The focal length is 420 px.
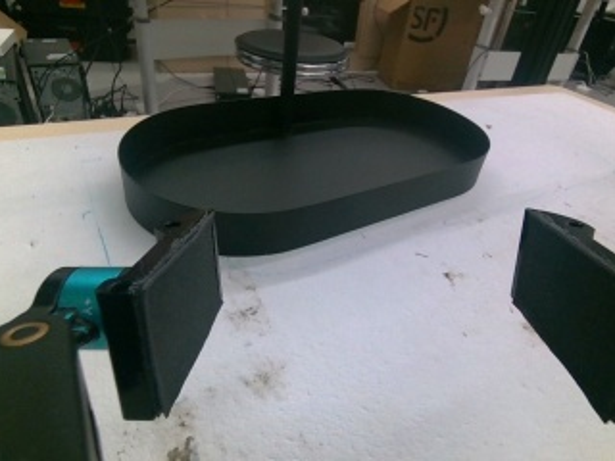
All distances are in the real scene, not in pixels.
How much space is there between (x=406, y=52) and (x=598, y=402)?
8.991 feet

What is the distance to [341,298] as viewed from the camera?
0.728 ft

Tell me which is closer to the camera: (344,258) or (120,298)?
(120,298)

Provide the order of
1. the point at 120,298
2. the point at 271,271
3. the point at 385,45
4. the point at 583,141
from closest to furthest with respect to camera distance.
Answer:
the point at 120,298 < the point at 271,271 < the point at 583,141 < the point at 385,45

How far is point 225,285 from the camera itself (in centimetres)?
22.3

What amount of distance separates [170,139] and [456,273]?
228 millimetres

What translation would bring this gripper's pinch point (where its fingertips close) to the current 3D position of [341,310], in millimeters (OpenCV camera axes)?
(2, 34, 103)

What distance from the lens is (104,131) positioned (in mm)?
353

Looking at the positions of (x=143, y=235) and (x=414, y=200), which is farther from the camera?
(x=414, y=200)

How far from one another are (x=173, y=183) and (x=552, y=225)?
25.3 cm

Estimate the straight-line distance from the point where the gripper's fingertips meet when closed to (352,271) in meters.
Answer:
0.128

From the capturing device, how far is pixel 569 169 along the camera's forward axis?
1.269 ft

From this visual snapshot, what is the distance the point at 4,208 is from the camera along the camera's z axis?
0.259m

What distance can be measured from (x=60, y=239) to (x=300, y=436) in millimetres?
175

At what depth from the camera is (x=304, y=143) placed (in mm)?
364

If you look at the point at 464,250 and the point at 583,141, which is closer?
the point at 464,250

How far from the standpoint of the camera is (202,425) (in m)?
0.162

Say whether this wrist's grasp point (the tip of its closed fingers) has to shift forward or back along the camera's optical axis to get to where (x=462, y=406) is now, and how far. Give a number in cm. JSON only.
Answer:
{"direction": "forward", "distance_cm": 6.4}

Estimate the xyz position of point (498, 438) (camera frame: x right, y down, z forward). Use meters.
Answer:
(0.078, 0.086, 0.166)

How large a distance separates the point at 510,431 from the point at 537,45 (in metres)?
1.412

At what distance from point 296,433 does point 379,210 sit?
6.11 inches

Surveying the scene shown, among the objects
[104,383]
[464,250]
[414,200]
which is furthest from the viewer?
[414,200]

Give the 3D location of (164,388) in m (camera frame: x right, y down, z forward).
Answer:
(-0.025, 0.028, 0.075)

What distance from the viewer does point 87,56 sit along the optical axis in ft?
7.951

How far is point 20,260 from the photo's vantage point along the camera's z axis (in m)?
0.225

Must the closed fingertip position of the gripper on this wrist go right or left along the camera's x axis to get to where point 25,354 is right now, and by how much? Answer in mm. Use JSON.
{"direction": "left", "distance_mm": 55}

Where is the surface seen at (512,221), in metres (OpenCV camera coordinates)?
(0.152, -0.006, 0.301)
